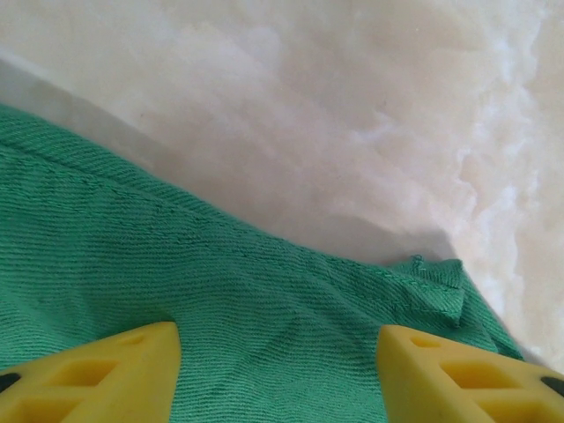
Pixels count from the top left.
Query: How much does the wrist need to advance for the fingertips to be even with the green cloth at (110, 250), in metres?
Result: 0.014 metres
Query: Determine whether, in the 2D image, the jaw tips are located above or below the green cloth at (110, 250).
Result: below
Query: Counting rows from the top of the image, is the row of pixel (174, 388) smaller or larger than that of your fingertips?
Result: larger
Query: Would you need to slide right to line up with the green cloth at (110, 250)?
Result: nope
